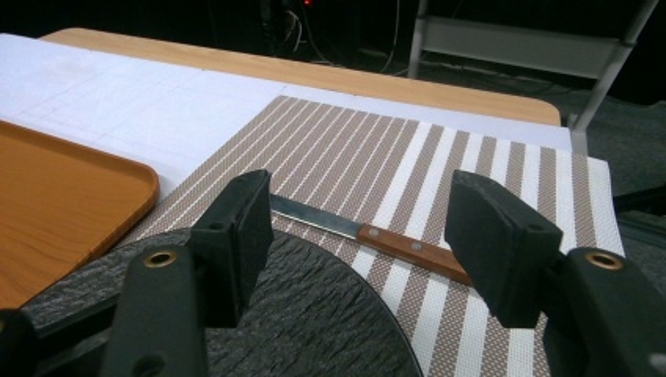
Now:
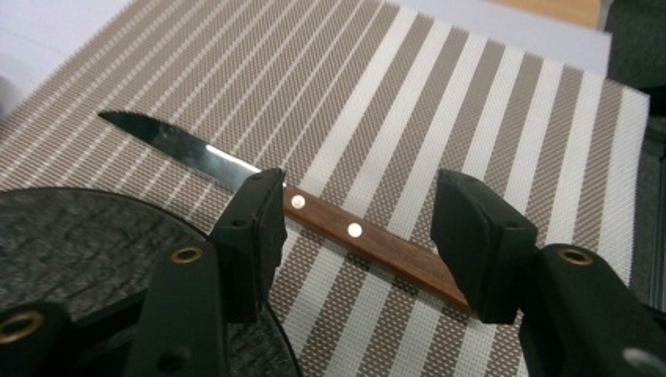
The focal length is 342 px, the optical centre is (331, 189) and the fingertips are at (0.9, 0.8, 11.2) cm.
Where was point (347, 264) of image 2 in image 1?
[413, 274]
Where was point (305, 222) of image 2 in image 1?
[380, 245]
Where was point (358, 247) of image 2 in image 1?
[420, 257]
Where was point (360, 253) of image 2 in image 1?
[422, 262]
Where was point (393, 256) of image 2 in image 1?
[447, 262]
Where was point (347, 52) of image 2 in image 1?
[389, 148]
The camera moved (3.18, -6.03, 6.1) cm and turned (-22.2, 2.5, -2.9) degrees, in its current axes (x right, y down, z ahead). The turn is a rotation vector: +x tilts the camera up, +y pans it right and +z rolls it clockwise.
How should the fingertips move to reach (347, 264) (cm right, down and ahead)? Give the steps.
Same point in image 1: (413, 274)
Lens distortion: small
With the camera's turn undone = (413, 274) rotated by (22.2, -2.5, 2.9) degrees = (395, 143)
Shift in y = 143 - 264 = -121 px
Pixels from centre = 143 - 189 = -46 px
Depth = (focal length * move down - pixels from centre * move ahead) / shift = (342 * (-6.03) - (-46) * 6.1) / (-121) = (-2062.26 - (-280.6)) / (-121) = -1781.66 / (-121) = 14.7 cm
Right of the camera = (x - centre x) * depth / focal length = (347 - 331) * 14.7 / 342 = 0.7 cm
Down from the camera = (y - centre y) * depth / focal length = (264 - 189) * 14.7 / 342 = 3.2 cm
From the fingertips = (right, down, depth) - fingertips = (0.7, 3.2, 14.7) - (0.9, 0.8, 11.2) = (-0.2, 2.4, 3.5) cm
If I closed now, would that point be between the fingertips? no
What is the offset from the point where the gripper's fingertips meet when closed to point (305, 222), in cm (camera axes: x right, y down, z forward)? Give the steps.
Same point in image 1: (380, 245)
Lens distortion: small
With the camera's turn undone = (380, 245) rotated by (22.2, -2.5, 2.9) degrees = (366, 113)
Shift in y = 113 - 222 = -109 px
Pixels from centre = 113 - 189 = -76 px
Depth = (focal length * move down - pixels from centre * move ahead) / shift = (342 * (-6.03) - (-76) * 6.1) / (-109) = (-2062.26 - (-463.6)) / (-109) = -1598.66 / (-109) = 14.7 cm
Right of the camera = (x - centre x) * depth / focal length = (305 - 331) * 14.7 / 342 = -1.1 cm
Down from the camera = (y - centre y) * depth / focal length = (222 - 189) * 14.7 / 342 = 1.4 cm
From the fingertips = (right, down, depth) - fingertips = (-1.1, 1.4, 14.7) - (0.9, 0.8, 11.2) = (-2.0, 0.6, 3.5) cm
If I closed now, would that point be between the fingertips? no
